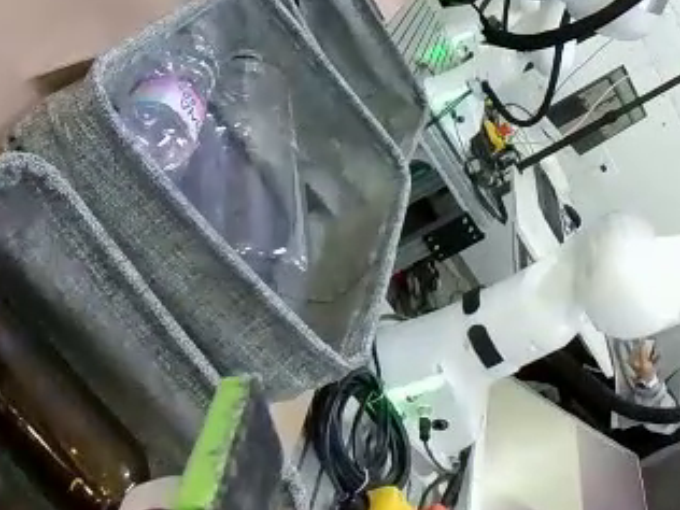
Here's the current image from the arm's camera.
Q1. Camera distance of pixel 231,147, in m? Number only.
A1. 0.630

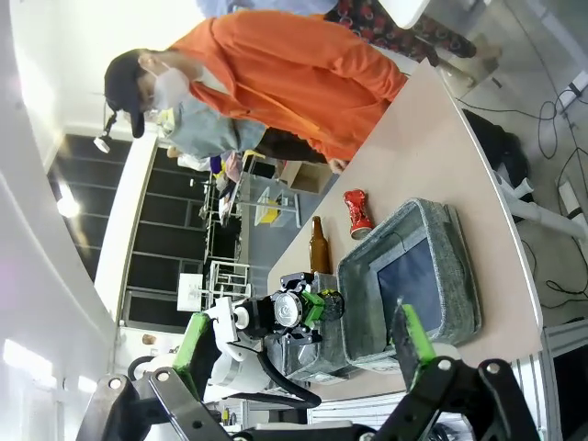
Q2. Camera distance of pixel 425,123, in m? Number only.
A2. 0.601

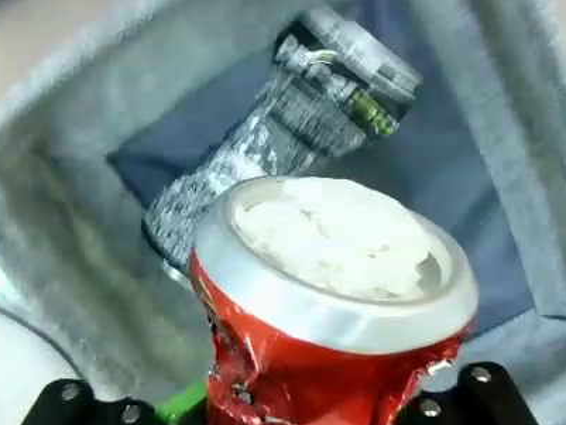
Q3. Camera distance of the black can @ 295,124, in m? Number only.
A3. 0.196

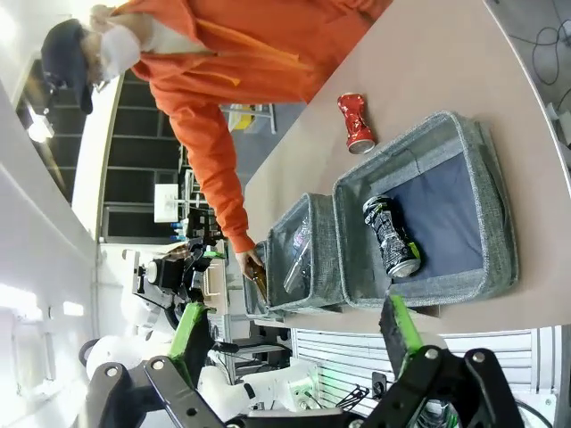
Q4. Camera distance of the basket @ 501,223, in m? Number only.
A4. 0.319

